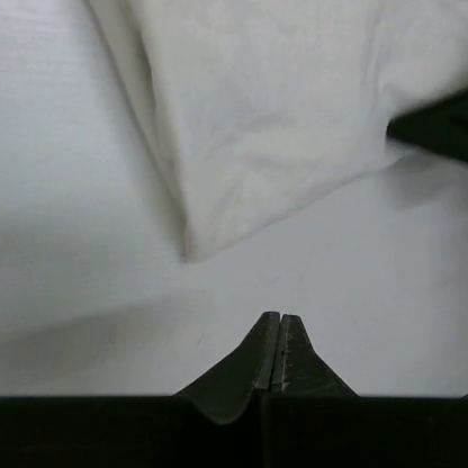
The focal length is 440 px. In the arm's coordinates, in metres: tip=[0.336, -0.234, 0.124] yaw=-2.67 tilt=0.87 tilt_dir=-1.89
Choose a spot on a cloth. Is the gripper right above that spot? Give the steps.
Cloth: pixel (264, 100)
Where the gripper would land: (154, 256)
Gap right in the picture ≈ 0.064 m
Gap up in the picture ≈ 0.077 m
Picture right, in the arm's axes = (cos(yaw), sin(yaw)) = (cos(-2.67), sin(-2.67)) = (-0.891, -0.454)
Picture up, in the arm's axes = (-sin(yaw), cos(yaw)) = (0.454, -0.891)
Move = gap right × picture right + gap up × picture up = 0.064 × (-0.891, -0.454) + 0.077 × (0.454, -0.891) = (-0.022, -0.098) m
New position = tip + move = (0.336, -0.234) + (-0.022, -0.098) = (0.314, -0.332) m
Length of the move = √((-0.022)² + (-0.098)²) = 0.100 m
Lined up (within 0.02 m)? 0.100 ≥ 0.02, so no
